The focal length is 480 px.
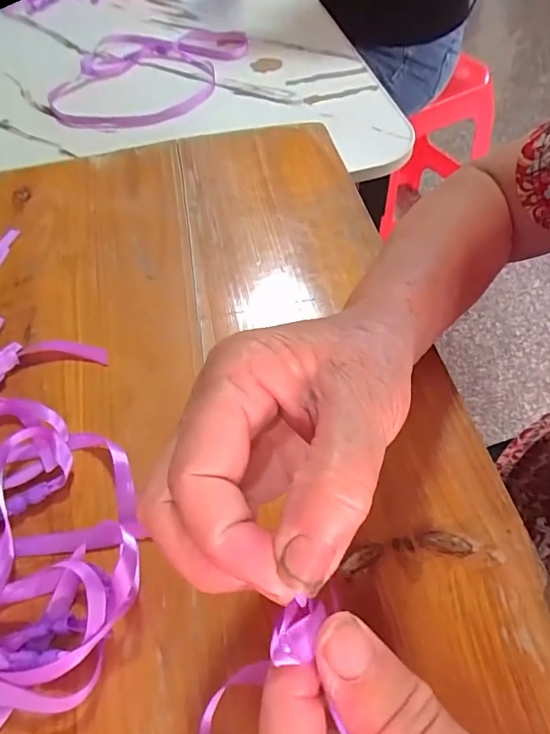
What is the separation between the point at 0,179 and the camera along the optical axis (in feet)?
1.42

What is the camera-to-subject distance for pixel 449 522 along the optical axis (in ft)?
0.80

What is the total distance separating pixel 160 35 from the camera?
0.75 m

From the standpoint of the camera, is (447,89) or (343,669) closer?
(343,669)

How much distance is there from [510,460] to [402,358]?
342 millimetres

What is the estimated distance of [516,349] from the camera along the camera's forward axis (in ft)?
3.89

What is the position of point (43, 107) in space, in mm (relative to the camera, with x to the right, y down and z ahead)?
(-289, -324, 595)

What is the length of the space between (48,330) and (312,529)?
0.886 ft

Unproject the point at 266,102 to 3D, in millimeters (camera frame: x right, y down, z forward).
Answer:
(-10, -324, 584)

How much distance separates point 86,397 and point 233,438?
185 millimetres

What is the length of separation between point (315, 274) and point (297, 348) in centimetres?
19.9

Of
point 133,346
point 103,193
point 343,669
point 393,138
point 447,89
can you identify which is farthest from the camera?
point 447,89

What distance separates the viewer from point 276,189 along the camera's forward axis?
0.40m

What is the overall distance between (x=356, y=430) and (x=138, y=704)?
0.17m

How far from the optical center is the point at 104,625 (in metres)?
0.21

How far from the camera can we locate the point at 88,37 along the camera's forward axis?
85.4cm

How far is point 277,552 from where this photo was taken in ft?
0.43

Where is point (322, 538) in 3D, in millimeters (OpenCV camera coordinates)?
(13, 46, 129)

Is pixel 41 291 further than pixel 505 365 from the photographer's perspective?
No

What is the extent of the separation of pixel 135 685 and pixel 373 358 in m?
0.18

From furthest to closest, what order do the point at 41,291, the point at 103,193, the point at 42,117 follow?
the point at 42,117 → the point at 103,193 → the point at 41,291

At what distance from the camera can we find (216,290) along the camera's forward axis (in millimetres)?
346

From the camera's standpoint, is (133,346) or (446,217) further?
(133,346)
